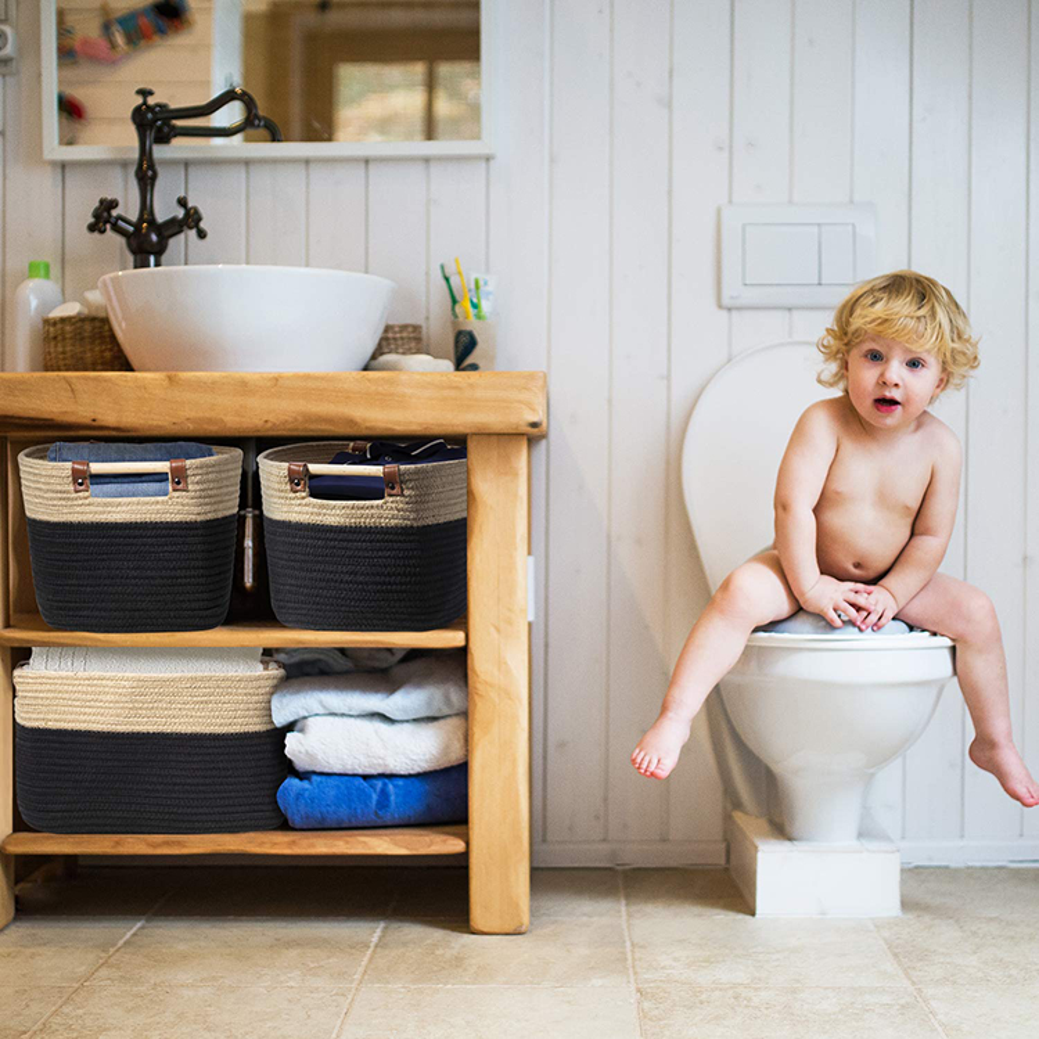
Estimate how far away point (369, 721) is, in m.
1.55
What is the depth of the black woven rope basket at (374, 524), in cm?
149.5
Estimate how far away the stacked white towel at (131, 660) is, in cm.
155.3
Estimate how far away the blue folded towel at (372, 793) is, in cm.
154.1
